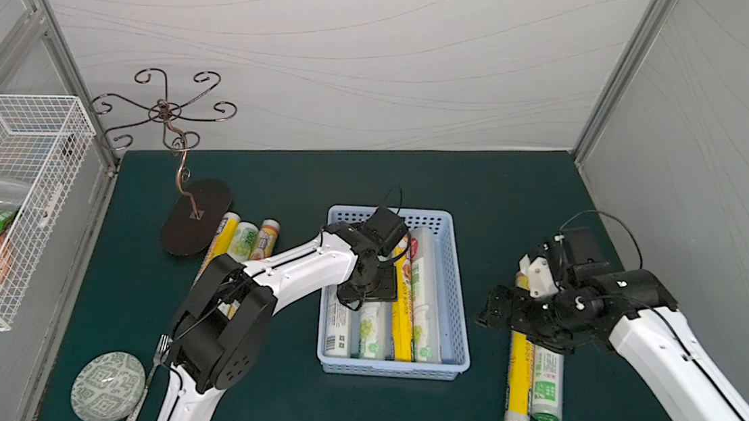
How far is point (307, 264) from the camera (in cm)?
62.0
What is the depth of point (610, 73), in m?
1.097
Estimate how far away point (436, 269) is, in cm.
99.1
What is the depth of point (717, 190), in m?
0.842
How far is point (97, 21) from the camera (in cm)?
98.1
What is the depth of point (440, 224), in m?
1.037
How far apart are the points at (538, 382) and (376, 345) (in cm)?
28.0
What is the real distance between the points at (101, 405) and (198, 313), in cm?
42.6
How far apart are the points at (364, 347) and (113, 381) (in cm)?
44.1
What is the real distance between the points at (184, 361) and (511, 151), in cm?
95.1
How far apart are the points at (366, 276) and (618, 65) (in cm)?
77.6
